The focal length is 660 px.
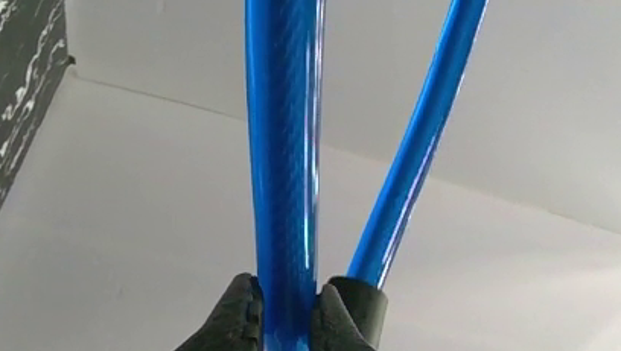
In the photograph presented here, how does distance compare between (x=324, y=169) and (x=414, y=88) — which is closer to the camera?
(x=414, y=88)

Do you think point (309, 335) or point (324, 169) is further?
point (324, 169)

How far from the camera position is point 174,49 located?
2.810 ft

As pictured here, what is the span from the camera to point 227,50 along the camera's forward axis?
848 mm

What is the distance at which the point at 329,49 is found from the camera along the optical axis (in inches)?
32.15

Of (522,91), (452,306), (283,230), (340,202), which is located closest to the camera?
(283,230)

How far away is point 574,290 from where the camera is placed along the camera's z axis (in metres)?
0.917

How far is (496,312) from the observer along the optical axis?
87.1cm

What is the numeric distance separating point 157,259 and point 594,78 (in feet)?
1.845

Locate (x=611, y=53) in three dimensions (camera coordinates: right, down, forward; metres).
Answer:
(0.333, -0.134, 0.743)

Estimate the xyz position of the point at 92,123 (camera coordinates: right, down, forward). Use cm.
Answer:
(-29.4, -6.9, 88.6)

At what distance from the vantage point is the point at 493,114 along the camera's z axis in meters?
0.846

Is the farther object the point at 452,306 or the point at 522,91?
the point at 452,306

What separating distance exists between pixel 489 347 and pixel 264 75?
0.802 metres

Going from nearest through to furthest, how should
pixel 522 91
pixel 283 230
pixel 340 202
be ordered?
pixel 283 230
pixel 522 91
pixel 340 202

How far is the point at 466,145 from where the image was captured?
90.1 centimetres

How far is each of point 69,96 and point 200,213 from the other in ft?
0.810

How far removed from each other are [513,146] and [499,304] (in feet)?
0.698

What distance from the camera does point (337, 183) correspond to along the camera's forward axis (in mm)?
940

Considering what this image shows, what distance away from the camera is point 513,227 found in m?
0.952

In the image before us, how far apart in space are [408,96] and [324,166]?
0.539 ft

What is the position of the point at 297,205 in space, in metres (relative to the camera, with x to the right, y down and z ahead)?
(-0.002, 0.006, 0.123)

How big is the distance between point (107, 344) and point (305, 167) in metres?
0.684
